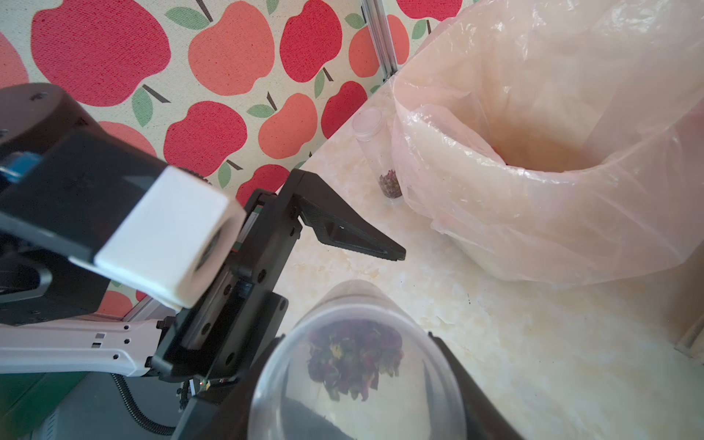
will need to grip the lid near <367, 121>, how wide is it 5.2 cm
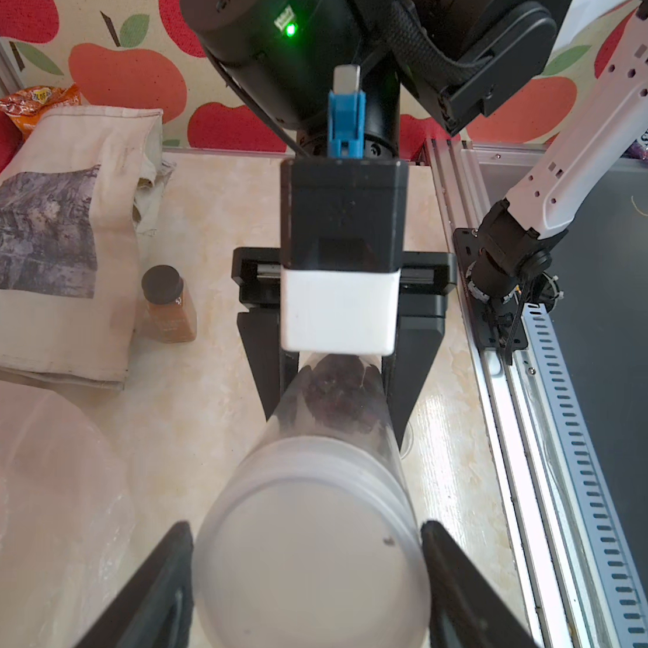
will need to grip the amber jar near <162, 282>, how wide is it 4.7 cm
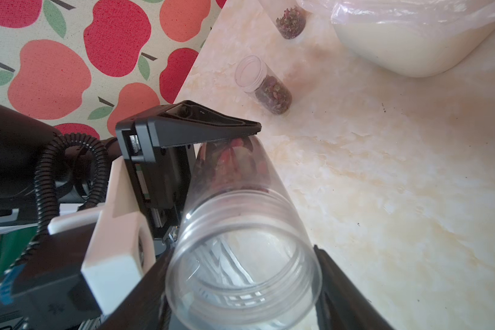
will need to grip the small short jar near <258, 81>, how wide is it 5.1 cm
